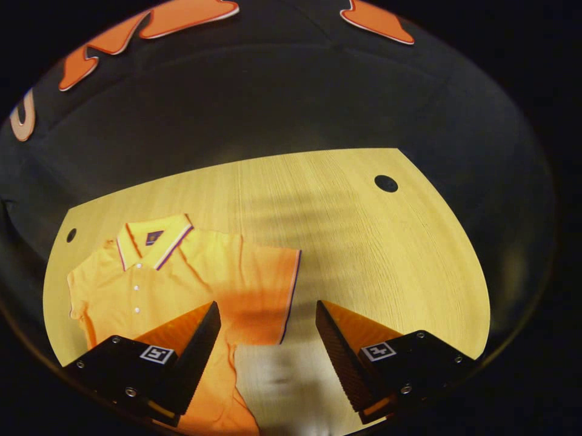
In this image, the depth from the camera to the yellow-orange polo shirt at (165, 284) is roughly 0.235 m.
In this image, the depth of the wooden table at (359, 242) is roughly 0.287 m.
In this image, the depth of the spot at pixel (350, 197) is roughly 0.348 m.
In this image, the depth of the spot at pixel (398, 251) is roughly 0.271 m.
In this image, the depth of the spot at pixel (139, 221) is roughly 0.319 m.
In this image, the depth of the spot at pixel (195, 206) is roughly 0.344 m.
